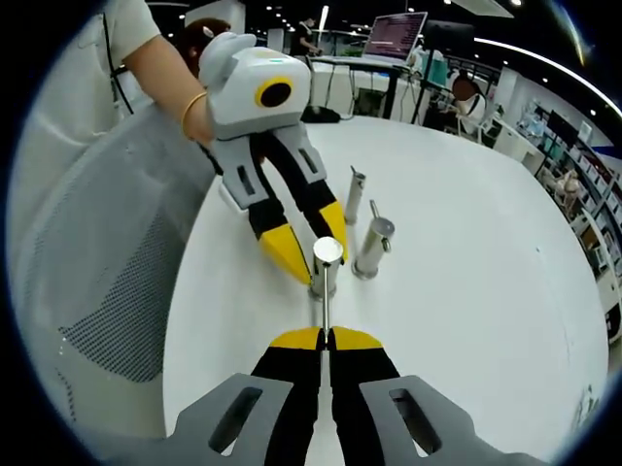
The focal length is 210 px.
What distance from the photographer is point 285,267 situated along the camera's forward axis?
143 mm

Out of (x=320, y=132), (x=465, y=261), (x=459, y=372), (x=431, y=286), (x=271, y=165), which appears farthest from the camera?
(x=320, y=132)

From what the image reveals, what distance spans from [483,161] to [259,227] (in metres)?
0.658

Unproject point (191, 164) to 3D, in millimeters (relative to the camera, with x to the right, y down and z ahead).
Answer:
(-194, -109, 251)

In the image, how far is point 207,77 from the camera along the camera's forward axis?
96 mm

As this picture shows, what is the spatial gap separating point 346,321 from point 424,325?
76 mm

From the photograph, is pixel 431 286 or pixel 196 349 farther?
pixel 431 286

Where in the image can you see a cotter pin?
(325, 311)

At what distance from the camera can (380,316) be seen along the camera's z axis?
17.1 cm

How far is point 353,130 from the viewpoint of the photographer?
42.6 cm

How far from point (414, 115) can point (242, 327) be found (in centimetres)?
209.0

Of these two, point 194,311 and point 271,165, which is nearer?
point 194,311

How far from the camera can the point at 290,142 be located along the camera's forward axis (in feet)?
0.528

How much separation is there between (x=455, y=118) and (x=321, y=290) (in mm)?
2428

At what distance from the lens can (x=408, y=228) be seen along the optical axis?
241 millimetres

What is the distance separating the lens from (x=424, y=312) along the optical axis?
173 mm

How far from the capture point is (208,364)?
0.129 m

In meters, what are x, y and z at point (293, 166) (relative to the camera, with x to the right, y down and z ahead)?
(-0.024, -0.059, 0.165)
